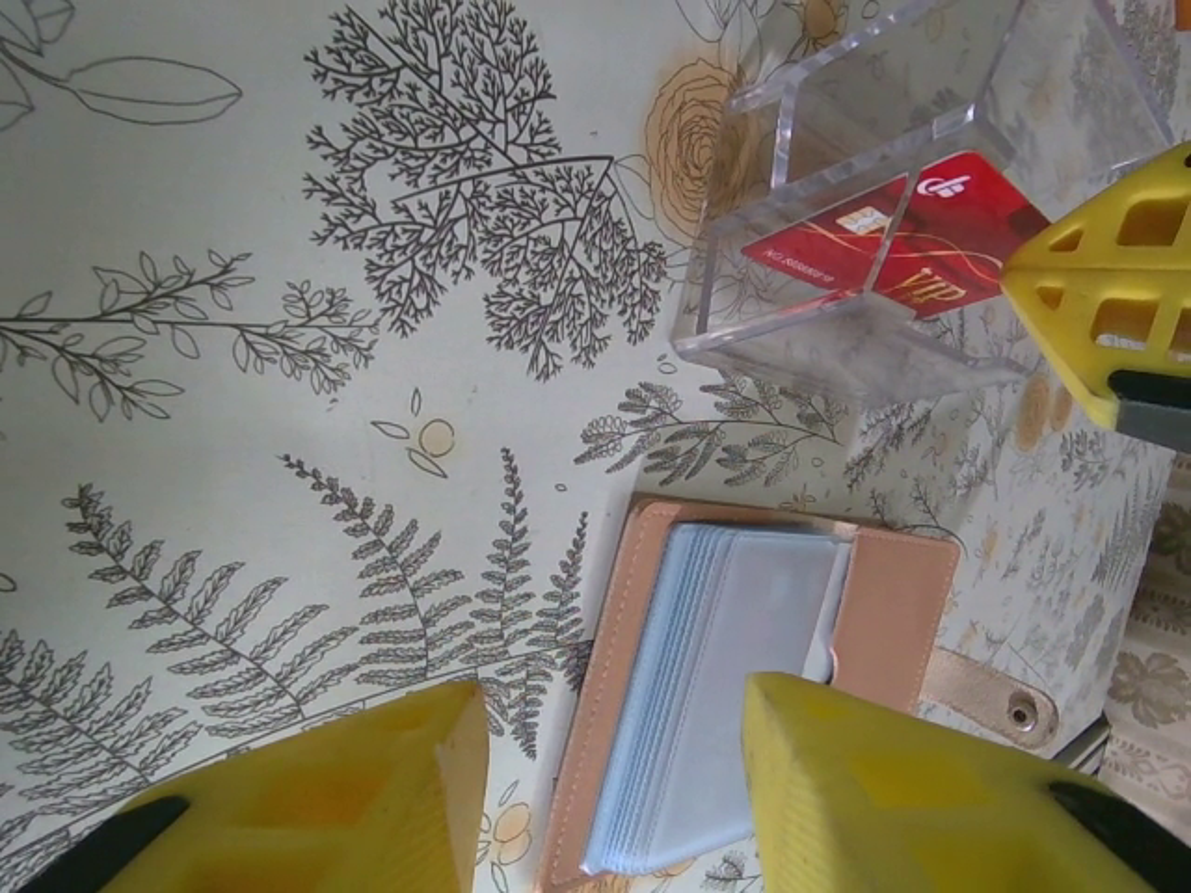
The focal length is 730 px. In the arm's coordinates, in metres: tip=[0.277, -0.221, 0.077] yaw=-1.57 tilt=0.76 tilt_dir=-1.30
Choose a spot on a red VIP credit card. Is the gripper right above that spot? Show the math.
Red VIP credit card: pixel (964, 218)
Going straight down, the gripper lands at: (395, 569)
Error right in the picture ≈ 0.117 m
Error up in the picture ≈ 0.063 m
Picture right, in the arm's axes = (cos(yaw), sin(yaw)) = (cos(-1.57), sin(-1.57)) = (0.001, -1.000)
Picture up, in the arm's axes = (-sin(yaw), cos(yaw)) = (1.000, 0.001)
Move = error right × picture right + error up × picture up = 0.117 × (0.001, -1.000) + 0.063 × (1.000, 0.001) = (0.063, -0.117) m
Goal = tip + move = (0.277, -0.221) + (0.063, -0.117) = (0.340, -0.338) m
Distance to move = √(0.063² + (-0.117)²) = 0.133 m
Lined up (within 0.02 m)? 0.133 ≥ 0.02, so no
